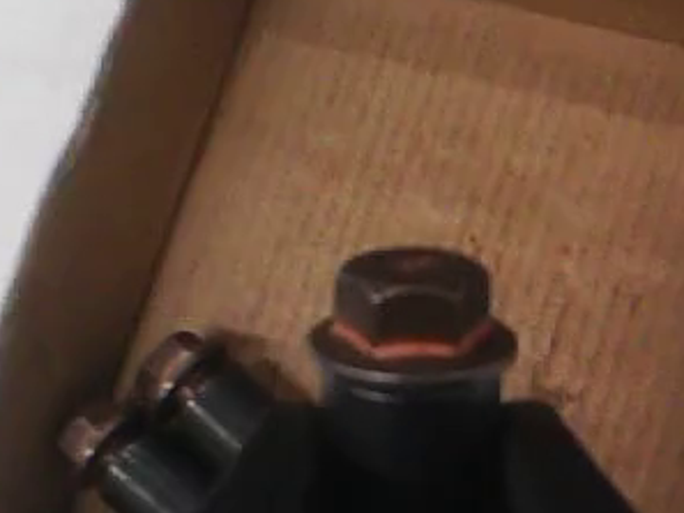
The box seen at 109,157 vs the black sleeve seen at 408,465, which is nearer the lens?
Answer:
The black sleeve
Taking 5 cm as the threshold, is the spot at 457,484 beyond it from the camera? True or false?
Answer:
True
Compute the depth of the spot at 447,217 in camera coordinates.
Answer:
About 23.5 cm
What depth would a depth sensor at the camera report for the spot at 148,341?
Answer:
About 25.2 cm
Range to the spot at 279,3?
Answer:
About 25.3 cm
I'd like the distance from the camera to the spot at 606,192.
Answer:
About 22.6 cm
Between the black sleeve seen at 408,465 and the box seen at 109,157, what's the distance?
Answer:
About 14.4 cm
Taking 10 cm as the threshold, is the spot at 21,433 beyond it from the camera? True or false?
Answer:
True
